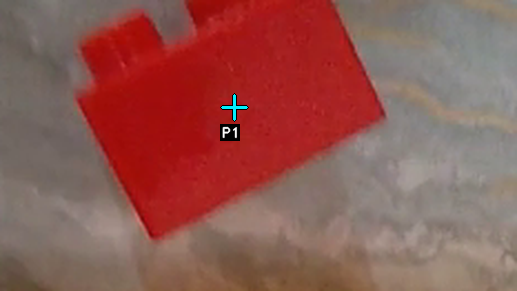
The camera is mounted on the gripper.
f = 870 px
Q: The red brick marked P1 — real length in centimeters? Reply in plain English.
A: Probably 3.1 centimetres.
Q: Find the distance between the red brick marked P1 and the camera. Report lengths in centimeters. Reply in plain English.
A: 9.9 centimetres.
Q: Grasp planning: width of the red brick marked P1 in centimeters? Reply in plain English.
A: roughly 2.0 centimetres
